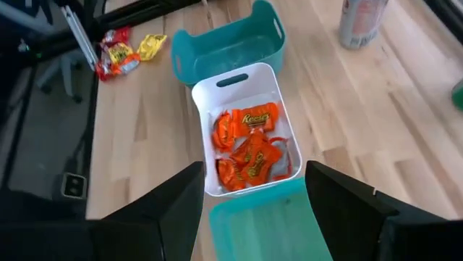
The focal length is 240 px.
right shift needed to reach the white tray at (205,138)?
No

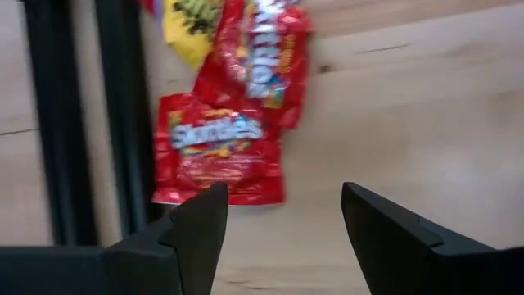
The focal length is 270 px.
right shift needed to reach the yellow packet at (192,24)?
No

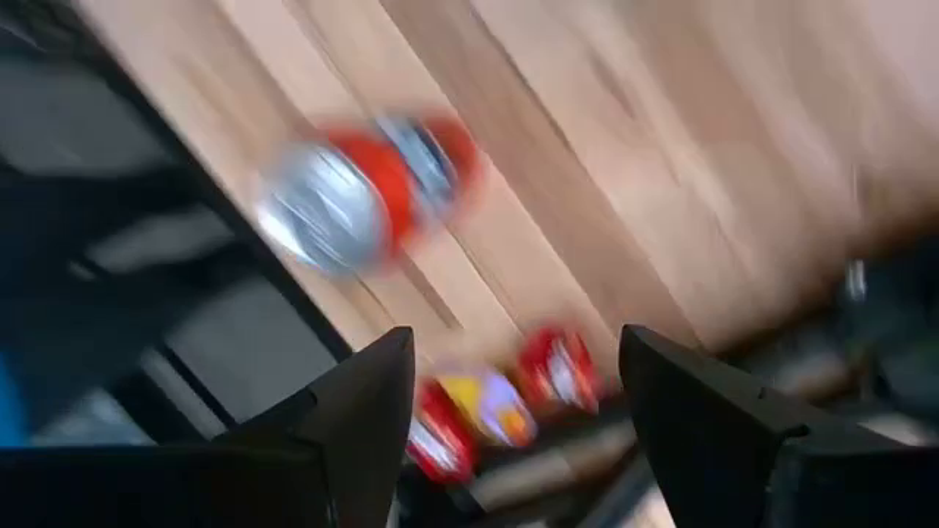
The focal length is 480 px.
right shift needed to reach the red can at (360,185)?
No

